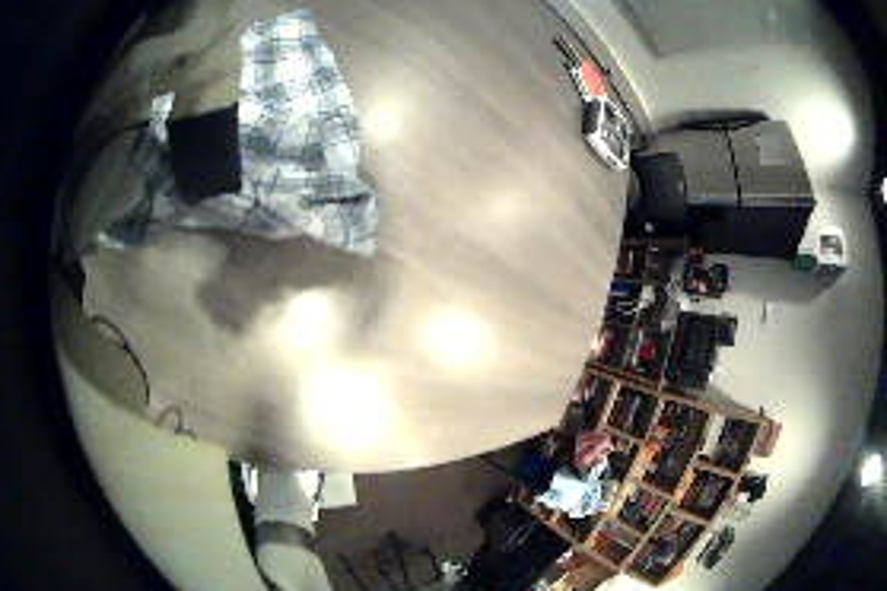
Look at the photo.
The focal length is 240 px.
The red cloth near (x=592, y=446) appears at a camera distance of 1.10 m.
